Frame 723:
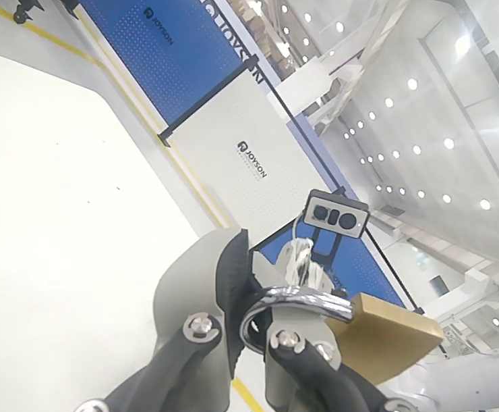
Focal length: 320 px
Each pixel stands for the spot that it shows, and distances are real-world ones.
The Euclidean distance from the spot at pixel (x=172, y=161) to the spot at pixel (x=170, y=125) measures 34cm.
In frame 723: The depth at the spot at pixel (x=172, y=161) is 324cm.
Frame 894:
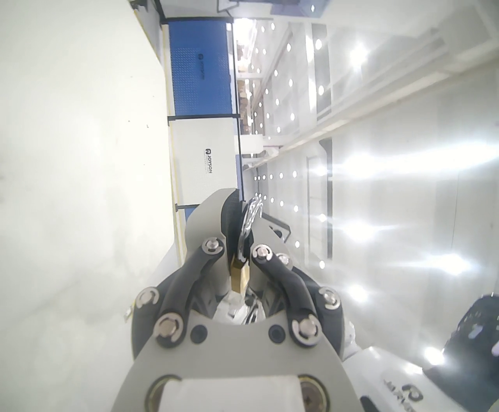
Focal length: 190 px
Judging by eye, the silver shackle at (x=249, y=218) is 15cm from the camera.
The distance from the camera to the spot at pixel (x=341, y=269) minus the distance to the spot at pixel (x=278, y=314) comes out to 508cm.
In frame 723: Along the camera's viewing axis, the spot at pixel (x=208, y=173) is 331cm out.
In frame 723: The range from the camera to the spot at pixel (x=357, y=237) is 34cm.
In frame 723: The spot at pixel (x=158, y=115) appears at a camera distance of 335cm.
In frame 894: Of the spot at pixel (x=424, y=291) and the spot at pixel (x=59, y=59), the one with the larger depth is the spot at pixel (x=424, y=291).
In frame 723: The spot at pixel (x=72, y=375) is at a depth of 26cm.
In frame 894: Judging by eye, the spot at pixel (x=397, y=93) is 271cm from the camera.
